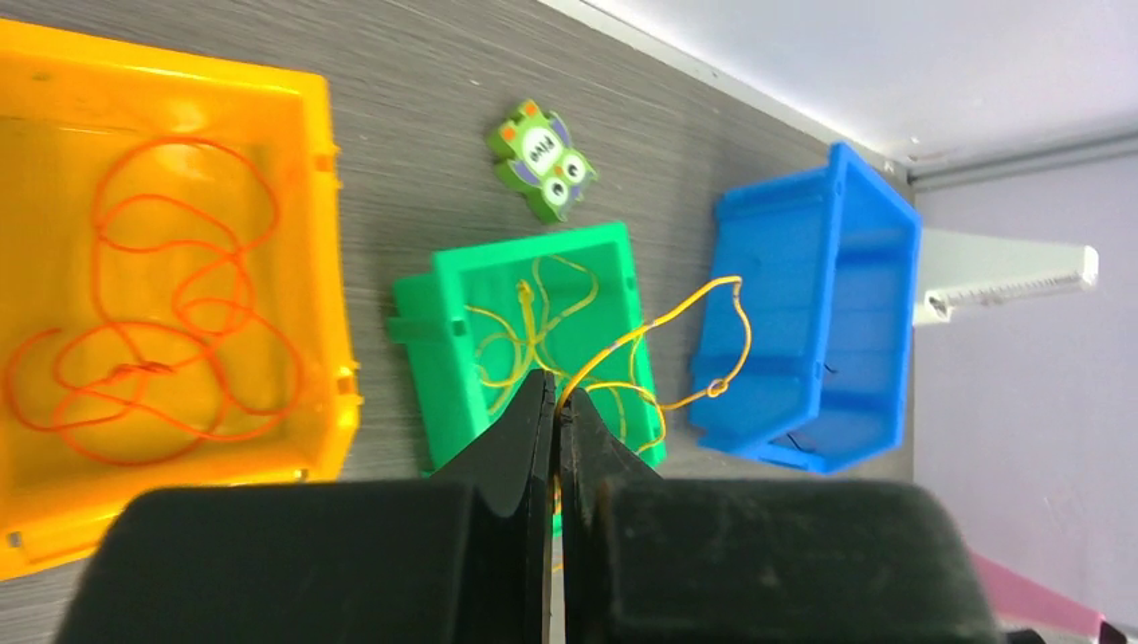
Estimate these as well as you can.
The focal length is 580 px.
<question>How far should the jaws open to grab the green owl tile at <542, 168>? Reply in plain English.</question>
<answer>The green owl tile at <542, 168> has a width of 68 millimeters.</answer>
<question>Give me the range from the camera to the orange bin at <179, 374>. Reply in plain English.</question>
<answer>In camera coordinates, the orange bin at <179, 374> has a depth of 256 millimeters.</answer>
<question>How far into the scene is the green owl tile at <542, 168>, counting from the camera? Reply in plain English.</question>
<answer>Relative to the camera, the green owl tile at <542, 168> sits at a depth of 367 millimeters.</answer>
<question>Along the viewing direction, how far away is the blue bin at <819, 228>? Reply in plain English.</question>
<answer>In camera coordinates, the blue bin at <819, 228> has a depth of 422 millimeters.</answer>
